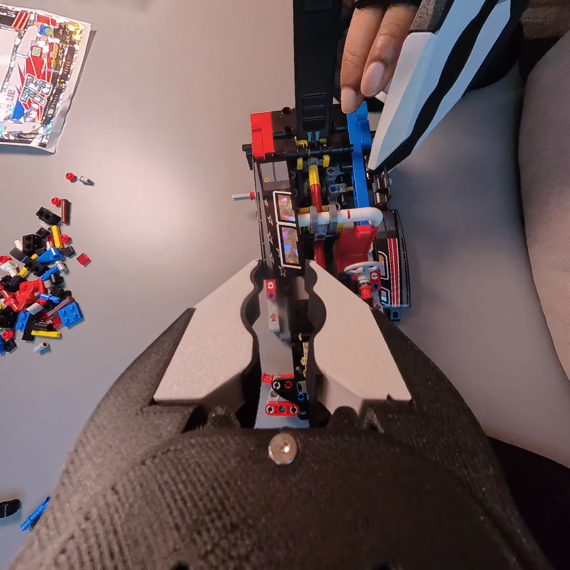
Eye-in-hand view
Operator: Judging by depth only, is point (57, 365) nearer to the viewer than point (232, 352)? Reply YES or NO.
Robot: NO.
Operator: Distance of point (335, 316) from the lens? I need it in inches.
Robot: 3.6
Operator: depth from camera for point (560, 142)
I need it in inches.
Robot: 6.4
Operator: What's the depth to point (309, 164)? I need it in inches.
Robot: 6.8
Operator: Range to point (290, 327)? I need it in inches.
Robot: 6.4
Operator: Depth reading at point (88, 154)? I need it in inches.
Robot: 9.6
Operator: distance from point (309, 164) to point (560, 142)? I need it in inches.
Robot: 6.7
